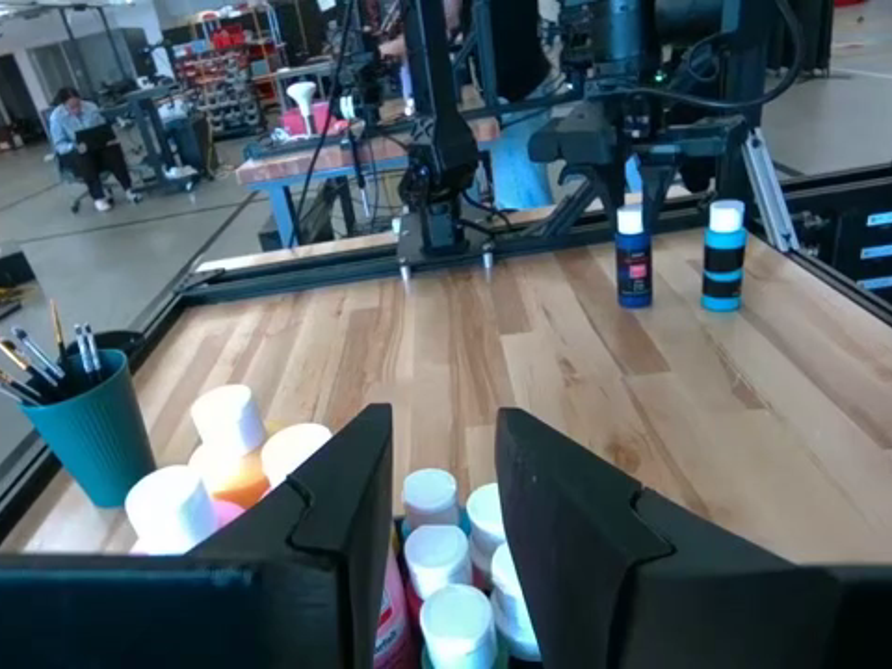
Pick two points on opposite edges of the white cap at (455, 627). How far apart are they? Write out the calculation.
Real size ≈ 2.5 cm
Opposite edges: (422, 627), (493, 627)
Size in pixels = 493 − 422 = 71 px
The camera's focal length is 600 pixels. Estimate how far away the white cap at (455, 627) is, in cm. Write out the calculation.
Depth = focal length × real size ÷ size in pixels = 600 × 2.5 ÷ 71 = 21.1 cm
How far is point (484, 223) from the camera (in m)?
0.834
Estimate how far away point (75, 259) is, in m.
3.983
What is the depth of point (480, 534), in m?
0.262
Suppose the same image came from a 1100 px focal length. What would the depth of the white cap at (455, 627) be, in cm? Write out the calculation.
Depth = focal length × real size ÷ size in pixels = 1100 × 2.5 ÷ 71 = 38.7 cm
